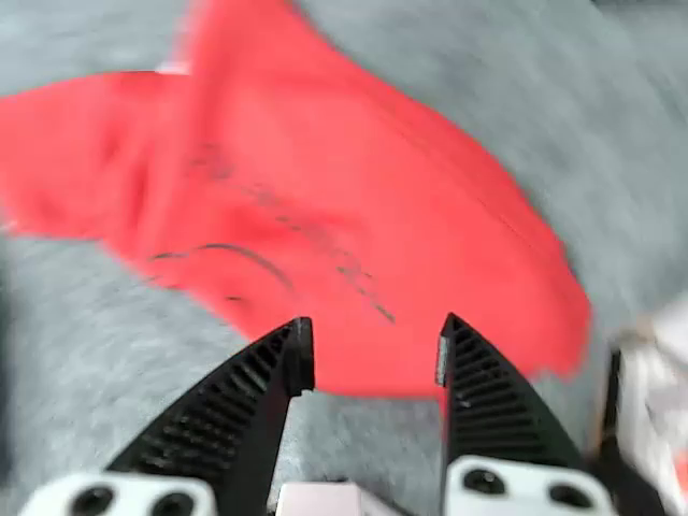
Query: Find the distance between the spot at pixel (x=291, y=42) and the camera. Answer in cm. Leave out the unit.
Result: 27.6
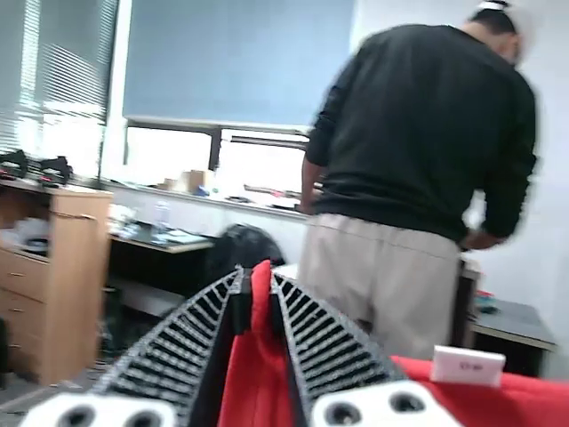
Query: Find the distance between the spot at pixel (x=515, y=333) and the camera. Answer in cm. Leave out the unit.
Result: 125.8
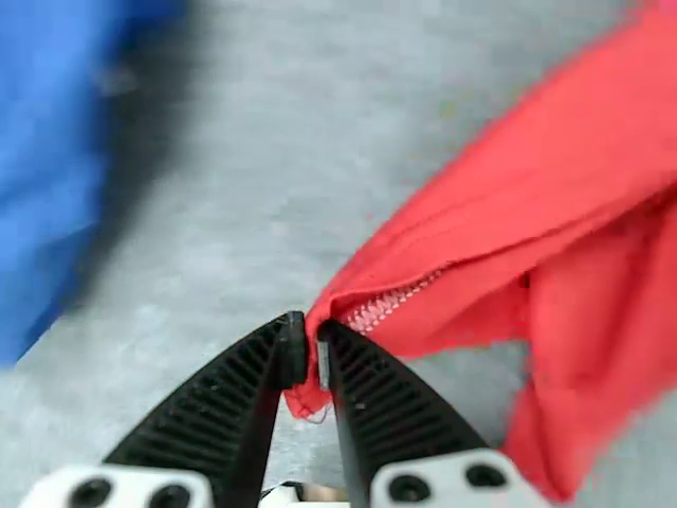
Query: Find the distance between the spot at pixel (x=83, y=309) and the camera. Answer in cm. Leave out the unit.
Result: 23.3
